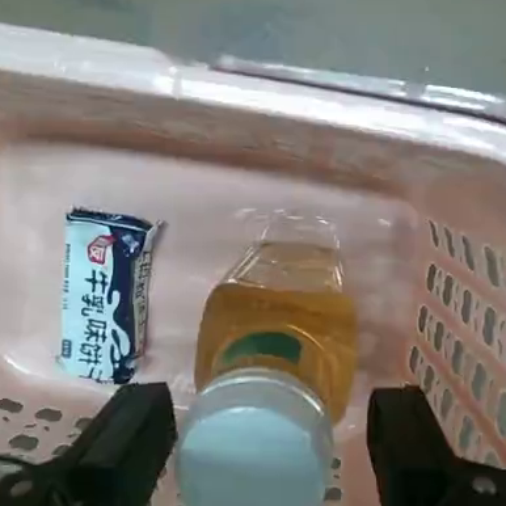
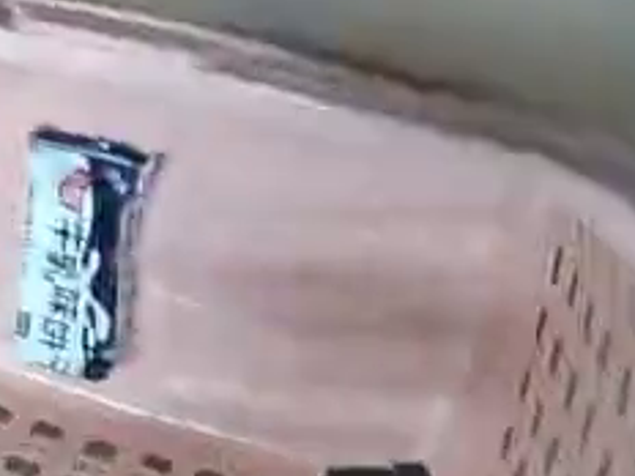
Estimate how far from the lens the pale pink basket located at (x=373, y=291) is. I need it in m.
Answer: 0.385
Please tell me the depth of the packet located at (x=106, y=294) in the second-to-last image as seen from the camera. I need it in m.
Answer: 0.258
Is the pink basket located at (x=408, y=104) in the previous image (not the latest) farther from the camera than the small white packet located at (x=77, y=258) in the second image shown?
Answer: no
